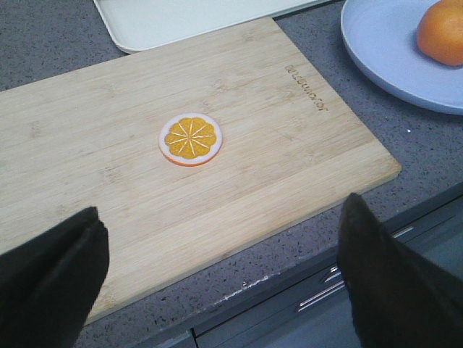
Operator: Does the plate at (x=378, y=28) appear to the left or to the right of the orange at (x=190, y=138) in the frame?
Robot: Right
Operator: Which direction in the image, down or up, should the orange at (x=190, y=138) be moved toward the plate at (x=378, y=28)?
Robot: Up
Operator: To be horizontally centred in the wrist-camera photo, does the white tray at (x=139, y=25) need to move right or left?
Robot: Right
